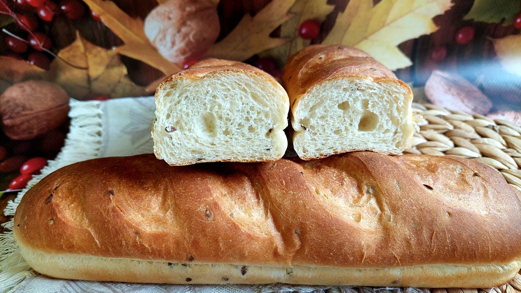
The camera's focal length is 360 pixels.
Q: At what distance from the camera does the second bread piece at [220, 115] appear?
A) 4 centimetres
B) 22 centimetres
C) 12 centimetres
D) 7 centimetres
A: B) 22 centimetres
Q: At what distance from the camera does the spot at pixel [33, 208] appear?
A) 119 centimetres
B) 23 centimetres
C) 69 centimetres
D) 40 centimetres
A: B) 23 centimetres
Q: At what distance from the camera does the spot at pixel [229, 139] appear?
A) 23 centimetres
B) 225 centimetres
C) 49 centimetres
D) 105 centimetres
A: A) 23 centimetres
